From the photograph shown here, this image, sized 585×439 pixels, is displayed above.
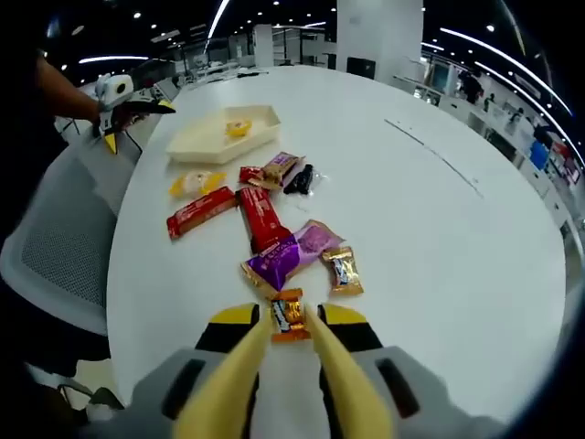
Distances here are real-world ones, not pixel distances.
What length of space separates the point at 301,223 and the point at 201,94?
927 mm

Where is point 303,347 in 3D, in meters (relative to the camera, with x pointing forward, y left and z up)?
(0.119, -0.010, -0.093)

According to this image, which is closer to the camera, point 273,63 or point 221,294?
point 221,294

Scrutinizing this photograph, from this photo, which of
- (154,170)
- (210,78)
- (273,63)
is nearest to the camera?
(154,170)

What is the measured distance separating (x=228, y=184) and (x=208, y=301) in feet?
0.49

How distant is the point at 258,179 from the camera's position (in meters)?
0.21

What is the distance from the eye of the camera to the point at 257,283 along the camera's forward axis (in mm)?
145

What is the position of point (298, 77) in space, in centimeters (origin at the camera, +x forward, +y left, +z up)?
(81.6, -4.6, 76.6)

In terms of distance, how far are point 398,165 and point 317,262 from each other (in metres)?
0.21

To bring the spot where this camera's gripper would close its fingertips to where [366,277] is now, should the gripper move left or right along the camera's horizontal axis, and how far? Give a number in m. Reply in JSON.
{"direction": "right", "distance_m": 0.055}

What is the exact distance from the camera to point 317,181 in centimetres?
23.4

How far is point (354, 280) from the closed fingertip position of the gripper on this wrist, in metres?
0.04

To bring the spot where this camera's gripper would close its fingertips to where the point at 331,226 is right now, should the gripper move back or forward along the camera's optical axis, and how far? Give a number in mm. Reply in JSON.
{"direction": "forward", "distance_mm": 62}

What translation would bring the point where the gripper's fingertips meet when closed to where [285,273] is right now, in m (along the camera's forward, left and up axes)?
(0.017, 0.014, 0.016)

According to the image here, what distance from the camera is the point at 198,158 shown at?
0.833 ft

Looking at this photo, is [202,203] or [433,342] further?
[202,203]

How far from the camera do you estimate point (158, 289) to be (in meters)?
0.15

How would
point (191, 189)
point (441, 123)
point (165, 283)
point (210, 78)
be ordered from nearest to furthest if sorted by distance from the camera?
point (165, 283) < point (191, 189) < point (441, 123) < point (210, 78)

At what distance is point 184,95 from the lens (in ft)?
2.67

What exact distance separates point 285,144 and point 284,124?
86 millimetres

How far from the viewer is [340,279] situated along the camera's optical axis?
144 millimetres

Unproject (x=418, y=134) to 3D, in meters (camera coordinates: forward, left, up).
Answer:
(0.345, -0.302, 0.203)

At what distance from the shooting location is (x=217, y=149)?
0.29 metres

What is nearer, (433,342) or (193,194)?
(433,342)

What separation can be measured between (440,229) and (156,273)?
32.0cm

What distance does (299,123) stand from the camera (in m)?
0.36

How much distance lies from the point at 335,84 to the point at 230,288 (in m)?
0.88
